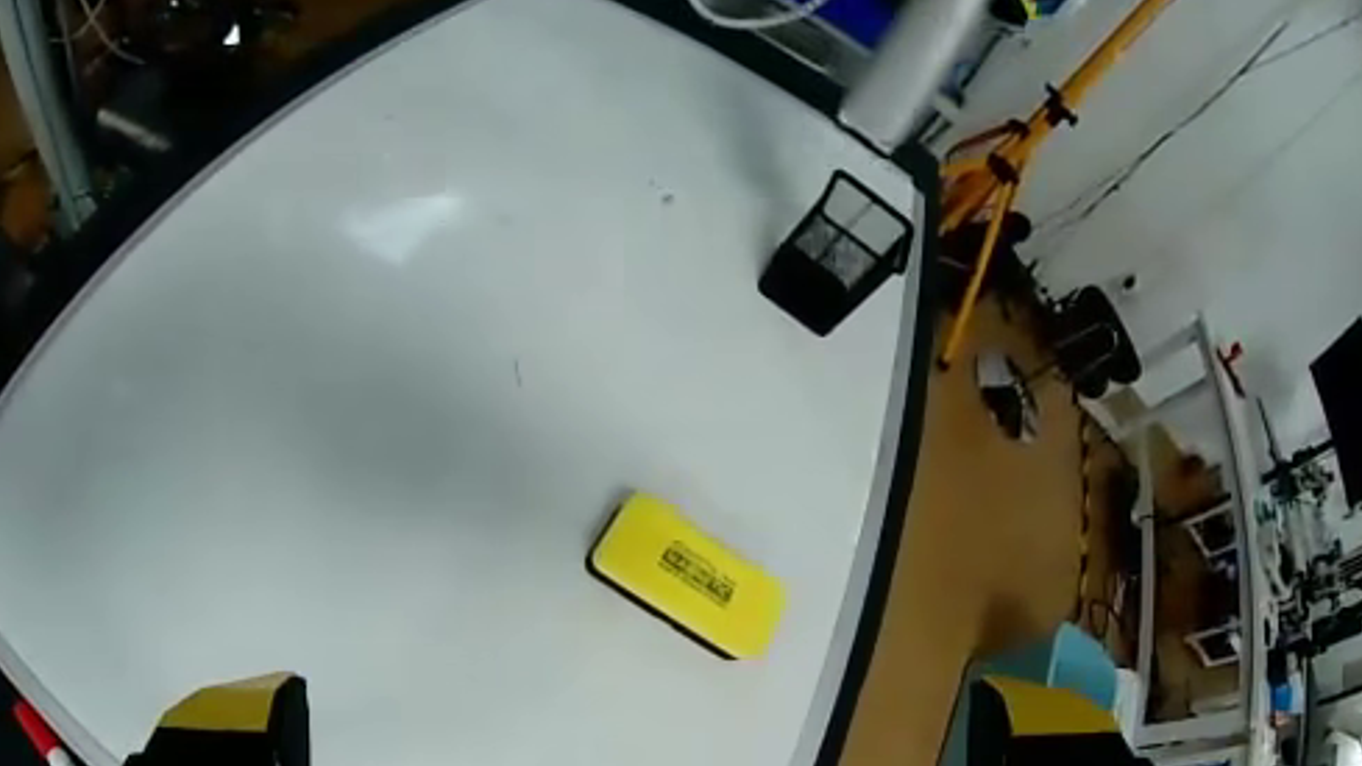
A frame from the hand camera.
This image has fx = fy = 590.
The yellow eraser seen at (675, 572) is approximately 2.1 inches in width.
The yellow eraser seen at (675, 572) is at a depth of 12.4 inches.
